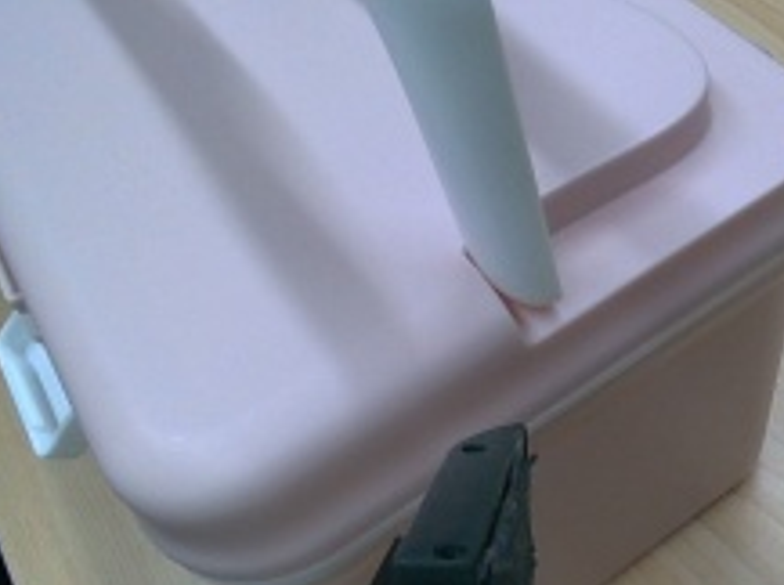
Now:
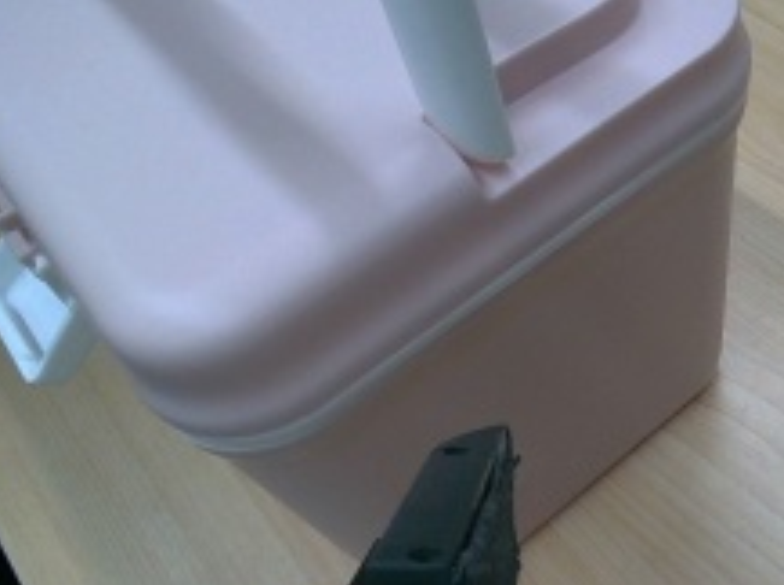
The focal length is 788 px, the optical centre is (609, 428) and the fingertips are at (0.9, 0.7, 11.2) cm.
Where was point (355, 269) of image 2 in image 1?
[379, 419]
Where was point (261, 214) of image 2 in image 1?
[283, 359]
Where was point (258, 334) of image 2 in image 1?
[271, 486]
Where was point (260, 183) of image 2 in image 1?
[284, 315]
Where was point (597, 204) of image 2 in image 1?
[646, 340]
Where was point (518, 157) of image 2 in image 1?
[564, 298]
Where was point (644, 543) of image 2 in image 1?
out of view
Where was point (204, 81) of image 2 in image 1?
[236, 186]
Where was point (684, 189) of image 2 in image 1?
[740, 318]
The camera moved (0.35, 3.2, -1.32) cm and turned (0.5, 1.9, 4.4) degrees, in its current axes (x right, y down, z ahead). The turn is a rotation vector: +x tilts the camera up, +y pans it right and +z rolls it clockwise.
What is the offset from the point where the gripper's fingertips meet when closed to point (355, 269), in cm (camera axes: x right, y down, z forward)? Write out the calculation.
Match in image 1: (379, 419)
Lens distortion: small
Without the rotation = (379, 419) rotated by (-0.5, -1.9, -4.4) degrees = (351, 445)
Parallax in y = 445 - 269 = 176 px
Pixels from centre = 445 - 428 = 17 px
Depth = (focal length * move down - pixels from centre * move ahead) / parallax = (788 * 3.2 - 17 * (-1.32)) / 176 = (2521.6 - (-22.44)) / 176 = 2544.04 / 176 = 14.5 cm
Right of the camera = (x - centre x) * depth / focal length = (355 - 609) * 14.5 / 788 = -4.7 cm
Down from the camera = (y - centre y) * depth / focal length = (269 - 428) * 14.5 / 788 = -2.9 cm
Offset = (right, down, depth) - fingertips = (-4.7, -2.9, 14.5) - (0.9, 0.7, 11.2) = (-5.6, -3.6, 3.3) cm
Would closing now pinch that exact spot? no
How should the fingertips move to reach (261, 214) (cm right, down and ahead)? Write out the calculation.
Match in image 1: (283, 359)
Lens distortion: small
Without the rotation = (283, 359) rotated by (-0.5, -1.9, -4.4) degrees = (248, 392)
Parallax in y = 392 - 214 = 178 px
Pixels from centre = 392 - 428 = -36 px
Depth = (focal length * move down - pixels from centre * move ahead) / parallax = (788 * 3.2 - (-36) * (-1.32)) / 178 = (2521.6 - 47.52) / 178 = 2474.08 / 178 = 13.9 cm
Right of the camera = (x - centre x) * depth / focal length = (261 - 609) * 13.9 / 788 = -6.1 cm
Down from the camera = (y - centre y) * depth / focal length = (214 - 428) * 13.9 / 788 = -3.8 cm
Offset = (right, down, depth) - fingertips = (-6.1, -3.8, 13.9) - (0.9, 0.7, 11.2) = (-7.0, -4.5, 2.7) cm
Would closing now pinch that exact spot? no
